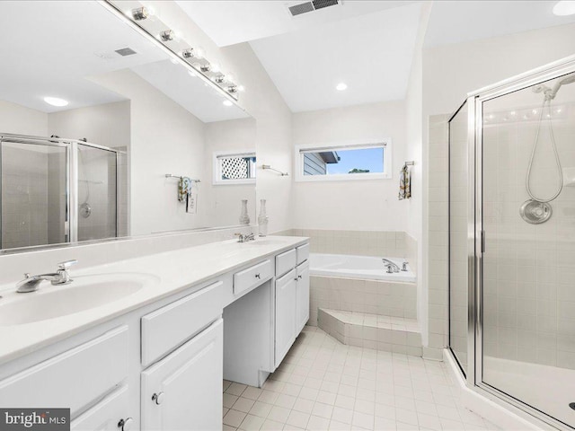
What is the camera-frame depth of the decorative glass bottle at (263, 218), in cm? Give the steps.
Edges: (262, 199), (262, 236)
Real span across the view ≈ 35.4 cm
Span in the image = 236 - 199 = 37 px
Focal length ≈ 270 px
Distance = focal length × real span / span in the image = 270 × 35.4 / 37 = 258.3 cm
